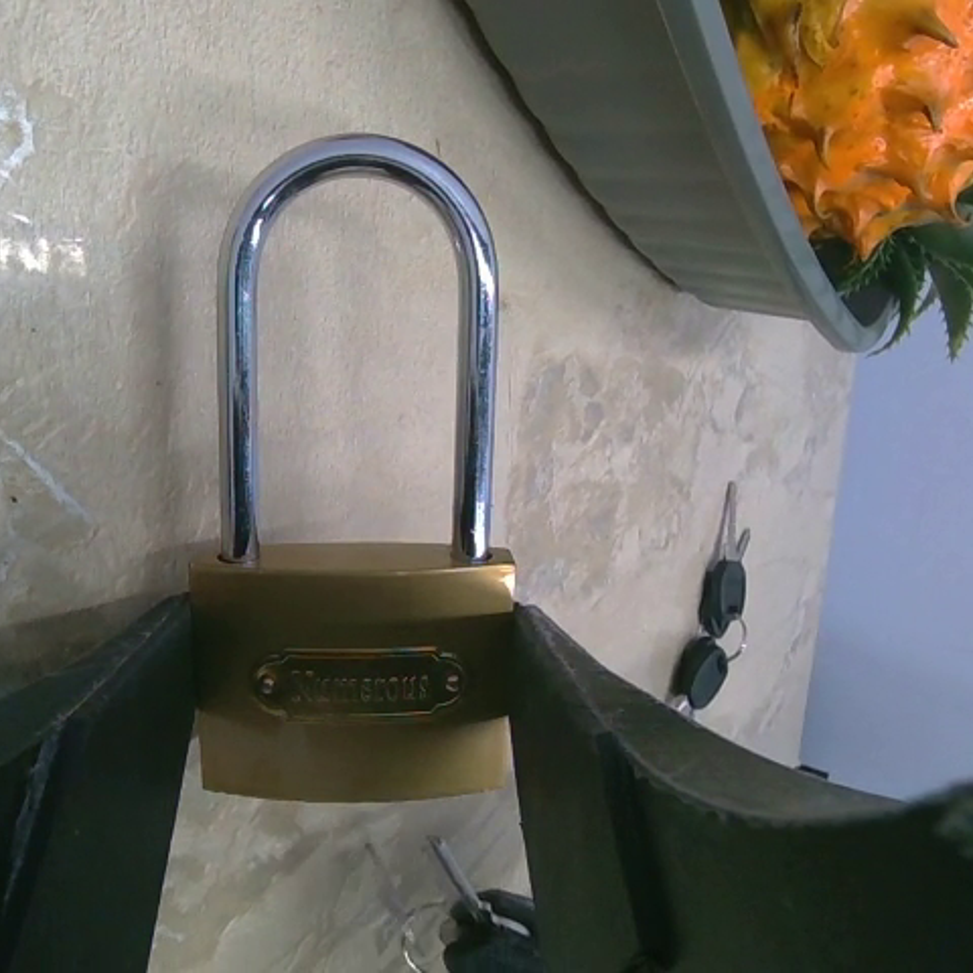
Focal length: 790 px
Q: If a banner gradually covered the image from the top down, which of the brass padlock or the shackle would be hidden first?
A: The shackle.
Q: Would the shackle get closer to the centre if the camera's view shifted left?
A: Yes.
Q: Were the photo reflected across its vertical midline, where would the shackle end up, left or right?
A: Right.
